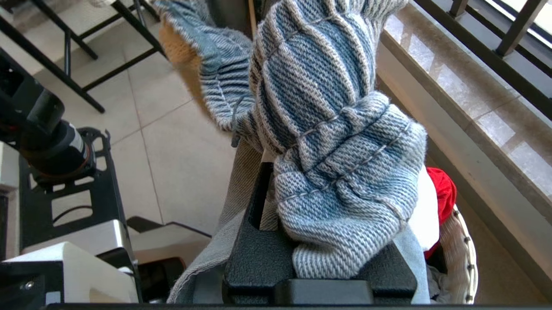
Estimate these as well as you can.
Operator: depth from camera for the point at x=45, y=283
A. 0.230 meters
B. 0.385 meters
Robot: A
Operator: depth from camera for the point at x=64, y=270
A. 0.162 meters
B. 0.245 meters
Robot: B
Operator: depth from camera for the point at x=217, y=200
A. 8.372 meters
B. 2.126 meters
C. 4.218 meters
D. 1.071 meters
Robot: D
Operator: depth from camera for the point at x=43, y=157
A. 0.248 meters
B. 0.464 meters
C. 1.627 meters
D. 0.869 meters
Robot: B
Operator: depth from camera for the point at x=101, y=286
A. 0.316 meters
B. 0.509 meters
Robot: A
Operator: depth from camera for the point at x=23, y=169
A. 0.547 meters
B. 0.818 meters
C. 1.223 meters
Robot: A
